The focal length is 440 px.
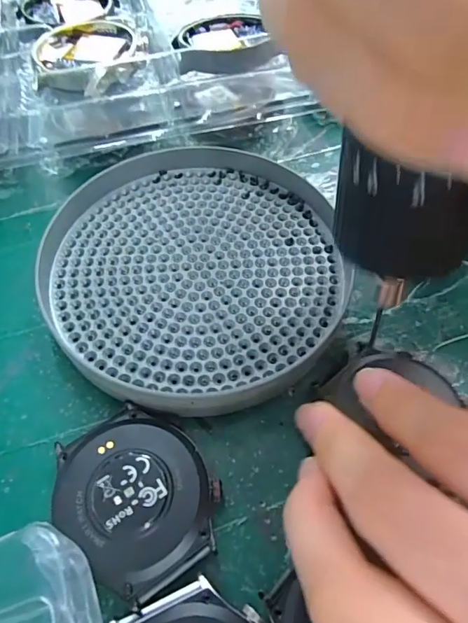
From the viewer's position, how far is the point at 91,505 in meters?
0.122

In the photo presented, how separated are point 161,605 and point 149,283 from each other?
0.103 metres

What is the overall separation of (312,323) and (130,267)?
7.3 centimetres

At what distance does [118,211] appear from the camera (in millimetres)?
186

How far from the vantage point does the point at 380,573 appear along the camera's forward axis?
88 mm

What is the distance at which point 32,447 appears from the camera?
0.462 ft

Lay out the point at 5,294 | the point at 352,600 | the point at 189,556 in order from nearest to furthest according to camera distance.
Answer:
the point at 352,600
the point at 189,556
the point at 5,294

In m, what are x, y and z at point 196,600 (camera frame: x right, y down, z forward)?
(-0.010, 0.074, 0.112)

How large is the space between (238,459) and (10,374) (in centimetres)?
8.5

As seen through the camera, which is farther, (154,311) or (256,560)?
(154,311)

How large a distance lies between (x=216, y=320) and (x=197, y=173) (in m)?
0.078

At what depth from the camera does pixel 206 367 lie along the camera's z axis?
14.9cm

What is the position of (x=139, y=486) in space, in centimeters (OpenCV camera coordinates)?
(-2.7, 5.0, 12.5)

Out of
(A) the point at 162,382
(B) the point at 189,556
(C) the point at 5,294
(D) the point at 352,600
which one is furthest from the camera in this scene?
(C) the point at 5,294

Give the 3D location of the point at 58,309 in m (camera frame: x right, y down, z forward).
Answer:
(-0.064, -0.001, 0.160)

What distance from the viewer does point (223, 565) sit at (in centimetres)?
12.4

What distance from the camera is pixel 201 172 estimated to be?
199 mm

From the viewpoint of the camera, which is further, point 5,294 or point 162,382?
point 5,294

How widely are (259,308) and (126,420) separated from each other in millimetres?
61

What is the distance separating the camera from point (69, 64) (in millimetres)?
191

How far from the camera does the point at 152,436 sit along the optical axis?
0.132m

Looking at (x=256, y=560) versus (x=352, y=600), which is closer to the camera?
(x=352, y=600)
